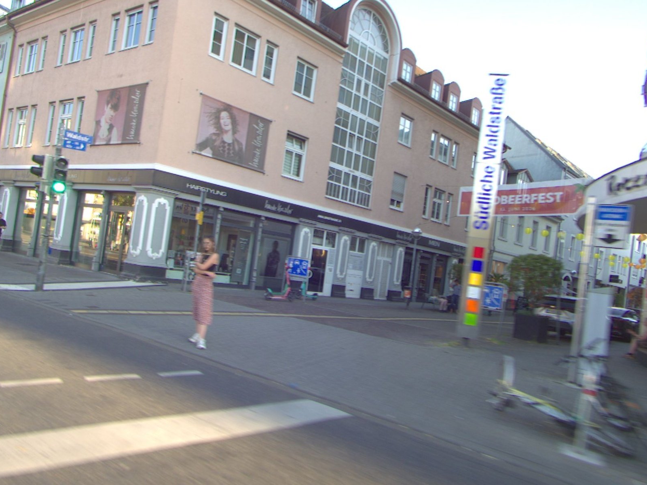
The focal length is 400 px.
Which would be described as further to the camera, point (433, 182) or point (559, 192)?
point (433, 182)

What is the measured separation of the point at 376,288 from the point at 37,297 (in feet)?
51.9

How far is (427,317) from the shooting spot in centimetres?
1562

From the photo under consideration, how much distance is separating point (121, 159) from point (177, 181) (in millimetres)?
2476

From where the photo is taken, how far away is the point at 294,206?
17.2 m

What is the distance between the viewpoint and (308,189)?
58.5 feet

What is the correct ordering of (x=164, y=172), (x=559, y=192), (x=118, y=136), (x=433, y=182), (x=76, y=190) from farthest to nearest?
(x=433, y=182) → (x=559, y=192) → (x=76, y=190) → (x=118, y=136) → (x=164, y=172)

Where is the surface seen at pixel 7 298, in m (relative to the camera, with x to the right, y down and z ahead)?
(-6.56, 1.11, 8.04)

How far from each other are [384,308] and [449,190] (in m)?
10.8

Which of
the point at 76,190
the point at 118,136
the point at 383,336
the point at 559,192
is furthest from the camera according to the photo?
the point at 559,192

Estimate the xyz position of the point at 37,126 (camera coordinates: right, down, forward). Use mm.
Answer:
(-12913, -5063, 17746)

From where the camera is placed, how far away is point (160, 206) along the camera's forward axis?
13.6 meters

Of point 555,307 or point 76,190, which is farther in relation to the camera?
point 76,190

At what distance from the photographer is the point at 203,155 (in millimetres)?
14585

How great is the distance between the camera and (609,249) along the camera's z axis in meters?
7.04

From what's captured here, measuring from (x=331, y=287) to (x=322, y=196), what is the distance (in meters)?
4.16

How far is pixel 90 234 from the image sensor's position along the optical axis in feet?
55.6

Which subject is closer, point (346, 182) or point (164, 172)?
point (164, 172)

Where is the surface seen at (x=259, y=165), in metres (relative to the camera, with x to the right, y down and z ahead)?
(-2.61, -2.99, 16.17)

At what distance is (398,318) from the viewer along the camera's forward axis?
45.0 feet

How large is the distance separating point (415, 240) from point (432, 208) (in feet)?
27.4

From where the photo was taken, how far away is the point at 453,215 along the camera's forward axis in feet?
83.1

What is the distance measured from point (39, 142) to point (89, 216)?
4288mm
